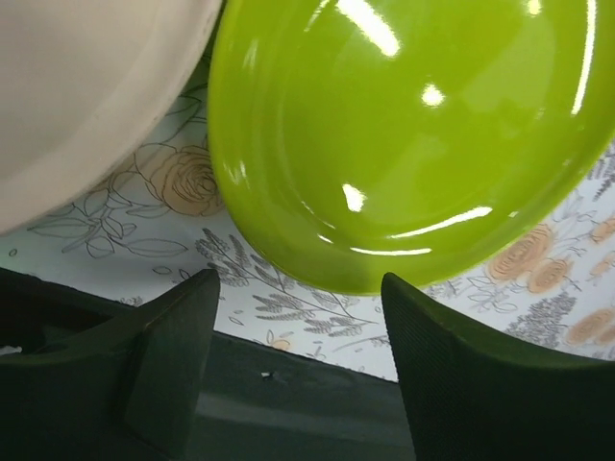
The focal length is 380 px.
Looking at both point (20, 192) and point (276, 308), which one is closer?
point (20, 192)

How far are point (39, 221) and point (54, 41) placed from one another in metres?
0.059

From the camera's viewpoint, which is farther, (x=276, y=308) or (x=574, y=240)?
(x=574, y=240)

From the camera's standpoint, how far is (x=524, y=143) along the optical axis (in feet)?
0.486

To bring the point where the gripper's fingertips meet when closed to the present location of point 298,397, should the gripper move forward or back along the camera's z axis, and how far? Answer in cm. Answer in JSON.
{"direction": "forward", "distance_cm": 8.2}

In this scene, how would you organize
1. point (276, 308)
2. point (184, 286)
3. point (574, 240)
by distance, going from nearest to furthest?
point (184, 286) < point (276, 308) < point (574, 240)

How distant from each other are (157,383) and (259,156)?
0.071 metres

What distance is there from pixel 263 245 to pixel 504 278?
0.154m

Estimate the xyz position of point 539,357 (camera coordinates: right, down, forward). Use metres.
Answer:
(0.043, 0.022, 0.068)

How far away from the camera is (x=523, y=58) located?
0.127 metres

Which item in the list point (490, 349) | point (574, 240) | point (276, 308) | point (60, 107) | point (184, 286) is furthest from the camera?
point (574, 240)

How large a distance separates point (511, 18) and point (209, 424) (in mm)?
242

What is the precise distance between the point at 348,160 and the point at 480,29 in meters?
0.058

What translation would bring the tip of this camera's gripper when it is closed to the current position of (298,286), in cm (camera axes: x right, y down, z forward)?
(0.1, 0.6, 2.2)

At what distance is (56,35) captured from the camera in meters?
0.087

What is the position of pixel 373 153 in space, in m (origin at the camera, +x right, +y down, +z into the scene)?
(0.026, -0.029, 0.135)

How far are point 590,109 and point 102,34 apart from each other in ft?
0.537

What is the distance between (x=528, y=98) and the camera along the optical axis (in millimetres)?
137

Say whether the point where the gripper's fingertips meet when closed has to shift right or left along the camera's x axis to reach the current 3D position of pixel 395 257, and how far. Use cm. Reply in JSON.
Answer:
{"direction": "right", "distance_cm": 4.2}

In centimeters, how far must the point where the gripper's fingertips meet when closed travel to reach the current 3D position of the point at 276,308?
3.4

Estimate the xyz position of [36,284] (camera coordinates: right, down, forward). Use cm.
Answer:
(-9.5, 1.8, 13.4)

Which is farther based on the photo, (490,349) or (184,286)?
(184,286)

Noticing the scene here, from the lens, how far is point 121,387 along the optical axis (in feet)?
0.251

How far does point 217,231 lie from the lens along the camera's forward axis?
0.142 meters

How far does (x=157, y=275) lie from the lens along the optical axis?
146 millimetres

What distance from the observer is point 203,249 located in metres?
0.145

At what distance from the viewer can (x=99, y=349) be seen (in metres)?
0.073
